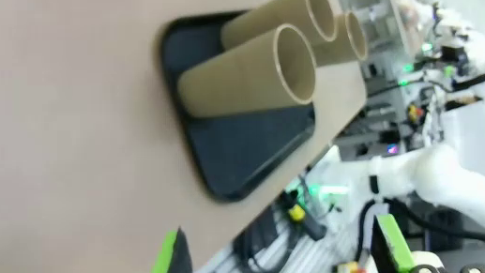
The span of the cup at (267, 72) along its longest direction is 168 mm.
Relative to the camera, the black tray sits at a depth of 490 mm.
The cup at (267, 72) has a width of 74 mm.
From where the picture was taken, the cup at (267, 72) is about 327 mm away.
